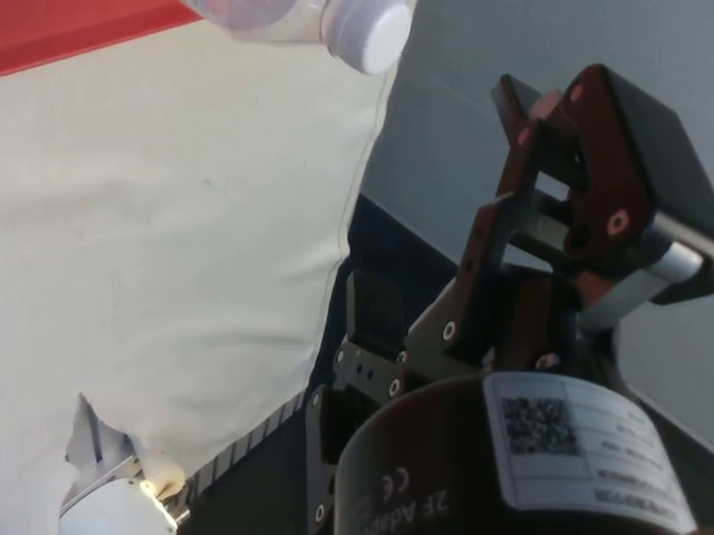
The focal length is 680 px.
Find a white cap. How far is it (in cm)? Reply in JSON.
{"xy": [365, 32], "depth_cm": 26.5}
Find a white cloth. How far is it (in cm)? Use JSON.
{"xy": [182, 166], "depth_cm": 59.7}
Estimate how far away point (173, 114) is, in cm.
54.9
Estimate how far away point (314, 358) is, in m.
1.193
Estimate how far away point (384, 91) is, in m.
0.798
